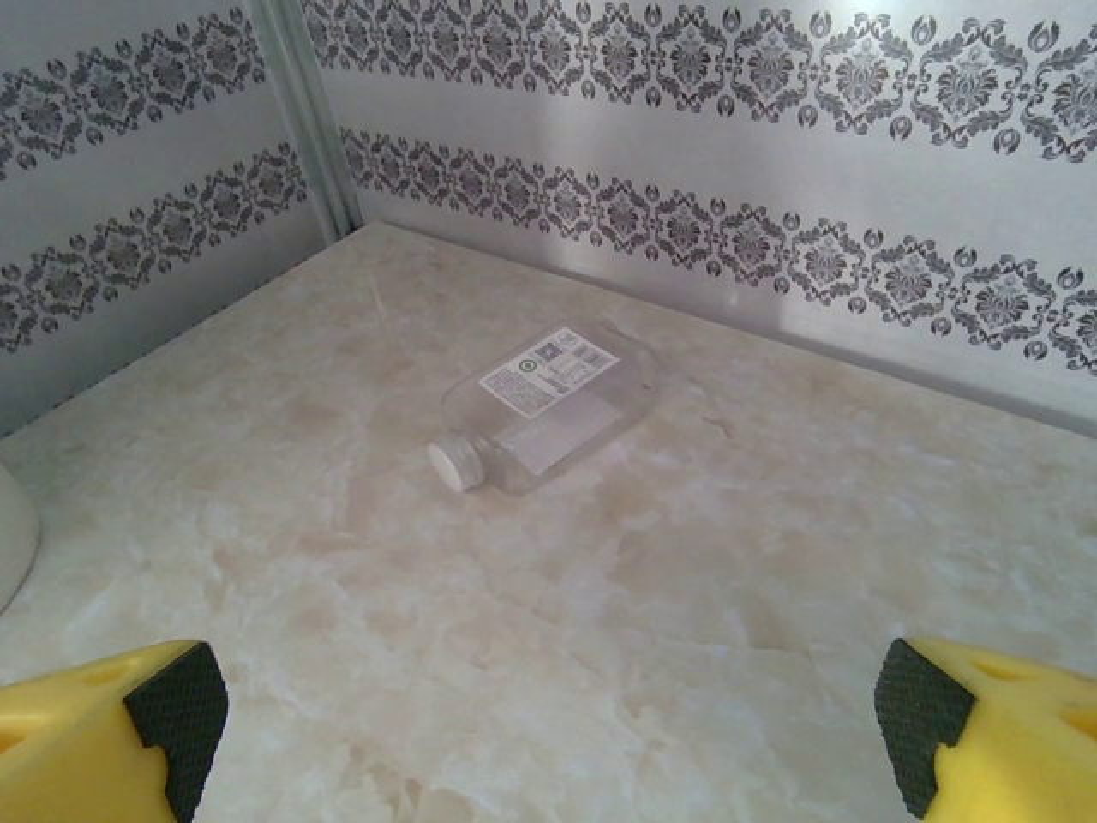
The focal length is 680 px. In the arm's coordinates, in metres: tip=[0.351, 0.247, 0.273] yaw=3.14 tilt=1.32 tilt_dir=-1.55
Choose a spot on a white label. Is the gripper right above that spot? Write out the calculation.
White label: at (566, 360)
Going straight down, the gripper lands: below the image
Gap right in the image ≈ -0.008 m
Gap up in the image ≈ 0.348 m
Image right, in the arm's axes = (cos(yaw), sin(yaw)) = (cos(3.14), sin(3.14)) = (-1.000, 0.002)
Image up, in the arm's axes = (-sin(yaw), cos(yaw)) = (-0.002, -1.000)
Move = gap right × image right + gap up × image up = -0.008 × (-1.000, 0.002) + 0.348 × (-0.002, -1.000) = (0.007, -0.348) m
Goal = tip + move = (0.351, 0.247) + (0.007, -0.348) = (0.358, -0.101) m
Distance to move = √(0.007² + (-0.348)²) = 0.348 m
Lined up (within 0.02 m)? 0.348 ≥ 0.02, so no
